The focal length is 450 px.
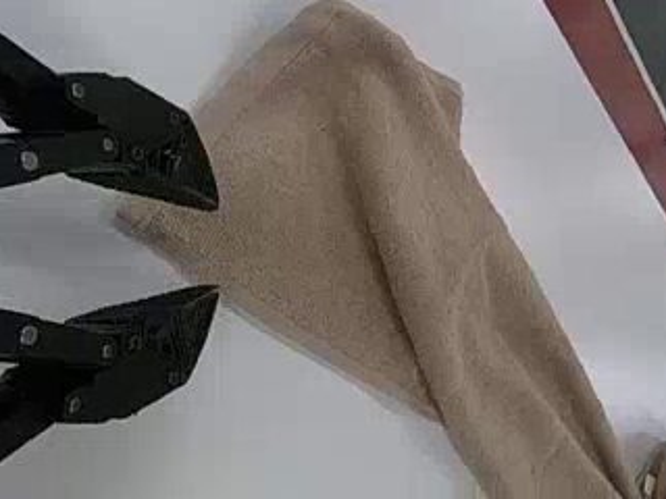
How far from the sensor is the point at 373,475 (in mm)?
279

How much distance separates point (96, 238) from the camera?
20.7 centimetres

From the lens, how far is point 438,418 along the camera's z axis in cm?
31.0

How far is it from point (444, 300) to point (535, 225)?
179 mm

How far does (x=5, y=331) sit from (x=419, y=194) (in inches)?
9.12

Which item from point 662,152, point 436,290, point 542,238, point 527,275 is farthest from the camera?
point 662,152

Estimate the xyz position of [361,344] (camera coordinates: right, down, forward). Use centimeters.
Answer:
(1.8, 5.9, 28.0)

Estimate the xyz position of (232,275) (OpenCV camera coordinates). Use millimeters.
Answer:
(-51, 13, 238)

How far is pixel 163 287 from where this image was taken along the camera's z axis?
0.220 meters

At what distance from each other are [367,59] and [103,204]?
17.2 centimetres

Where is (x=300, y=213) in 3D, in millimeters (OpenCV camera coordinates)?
(-18, -21, 264)

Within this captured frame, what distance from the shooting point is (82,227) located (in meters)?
0.204

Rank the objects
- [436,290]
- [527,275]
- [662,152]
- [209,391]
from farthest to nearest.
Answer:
1. [662,152]
2. [527,275]
3. [436,290]
4. [209,391]

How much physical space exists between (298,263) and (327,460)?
0.116 m

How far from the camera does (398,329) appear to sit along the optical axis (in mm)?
294

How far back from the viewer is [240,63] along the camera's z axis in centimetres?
25.7

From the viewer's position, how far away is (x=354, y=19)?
10.72 inches

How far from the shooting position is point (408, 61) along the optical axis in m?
0.282

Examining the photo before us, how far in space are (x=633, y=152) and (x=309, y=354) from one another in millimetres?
2999

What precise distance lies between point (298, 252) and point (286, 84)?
98 millimetres

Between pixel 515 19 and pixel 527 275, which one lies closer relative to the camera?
pixel 527 275

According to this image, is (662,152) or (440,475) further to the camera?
(662,152)
